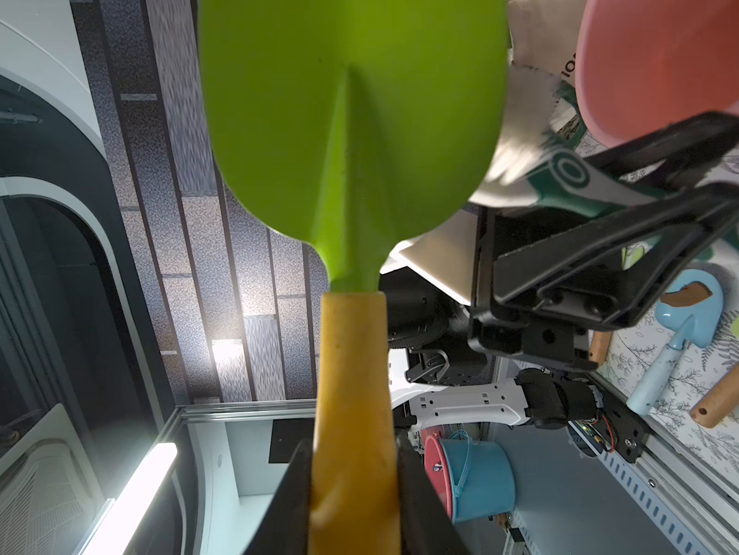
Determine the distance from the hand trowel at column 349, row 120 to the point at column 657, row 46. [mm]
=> 436 mm
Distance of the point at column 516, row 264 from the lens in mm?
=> 145 mm
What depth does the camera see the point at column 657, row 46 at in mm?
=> 334 mm
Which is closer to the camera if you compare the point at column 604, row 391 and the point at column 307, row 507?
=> the point at column 307, row 507
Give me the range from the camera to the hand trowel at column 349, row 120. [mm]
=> 73 mm
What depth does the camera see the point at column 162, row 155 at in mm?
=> 620 mm
